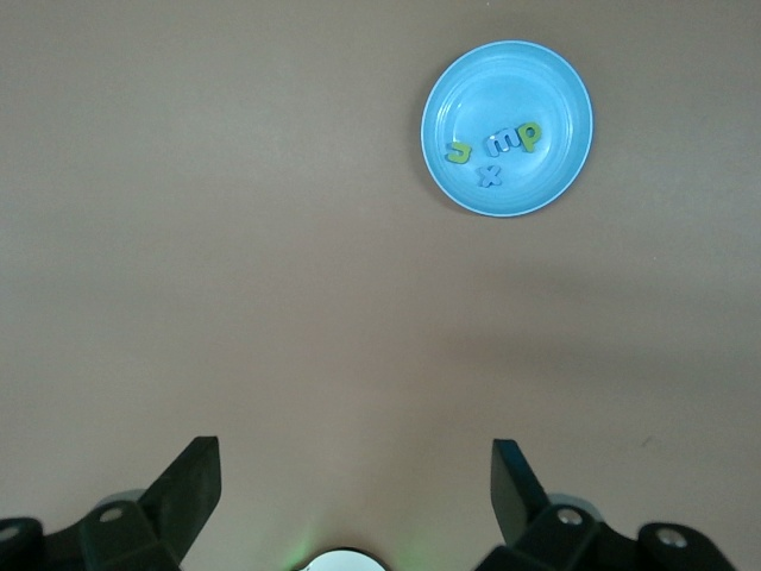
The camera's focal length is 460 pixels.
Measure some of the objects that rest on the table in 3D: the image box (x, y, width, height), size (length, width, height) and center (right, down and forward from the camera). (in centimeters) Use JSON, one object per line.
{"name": "blue plate", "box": [421, 40, 172, 177], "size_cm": [19.5, 19.4, 2.2], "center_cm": [15.0, -18.5, 55.7]}

